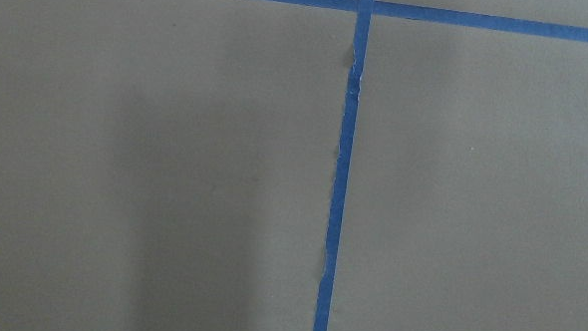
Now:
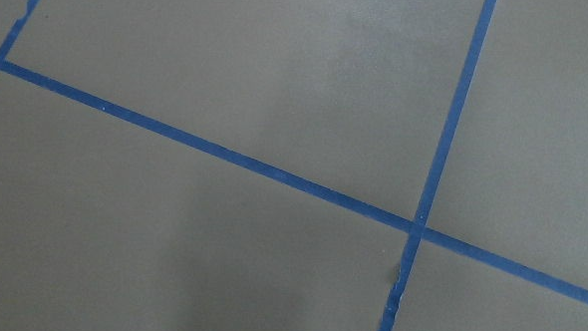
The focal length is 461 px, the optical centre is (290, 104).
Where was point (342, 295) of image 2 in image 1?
[299, 91]
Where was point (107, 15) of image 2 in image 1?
out of view
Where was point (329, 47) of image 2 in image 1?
out of view
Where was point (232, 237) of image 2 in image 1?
[171, 62]
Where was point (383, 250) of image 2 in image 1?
[332, 36]
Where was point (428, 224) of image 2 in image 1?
out of view
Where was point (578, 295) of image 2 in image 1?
[546, 31]
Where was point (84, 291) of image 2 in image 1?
[33, 153]
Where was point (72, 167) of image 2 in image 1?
out of view
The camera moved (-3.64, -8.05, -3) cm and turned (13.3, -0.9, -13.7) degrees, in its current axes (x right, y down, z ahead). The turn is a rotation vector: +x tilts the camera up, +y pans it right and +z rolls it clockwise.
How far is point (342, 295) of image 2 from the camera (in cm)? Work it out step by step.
Match in image 1: (299, 91)
Lens distortion: small
Without the rotation = (299, 91) rotated by (-13.3, 0.9, 13.7) degrees = (296, 202)
Disparity in y = 202 - 295 = -93 px
Pixels from centre = 202 - 104 = 98 px
Depth = (focal length * move down - pixels from centre * move ahead) / disparity = (461 * (-8.05) - 98 * (-3)) / (-93) = (-3711.05 - (-294)) / (-93) = -3417.05 / (-93) = 36.7 cm
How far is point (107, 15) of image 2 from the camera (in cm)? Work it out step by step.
Match in image 1: out of view, so can't triangulate
Estimated depth ≈ 43.1 cm
